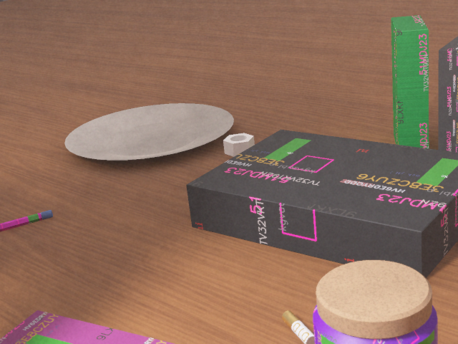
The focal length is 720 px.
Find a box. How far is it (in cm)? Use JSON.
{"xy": [335, 199], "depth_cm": 72.2}
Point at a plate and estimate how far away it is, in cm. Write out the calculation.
Position in the image: (149, 131)
Edge pixels: (65, 143), (233, 119)
Size in the image = sqrt((233 - 65)^2 + (143 - 119)^2) = 170 px
Real size: about 25.9 cm
Distance = focal length * real size / size in the image = 720 * 25.9 / 170 = 109.7 cm
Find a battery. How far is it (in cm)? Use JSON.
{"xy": [298, 327], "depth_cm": 60.0}
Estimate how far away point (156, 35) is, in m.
1.931
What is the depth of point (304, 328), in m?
0.597
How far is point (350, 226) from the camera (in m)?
0.685
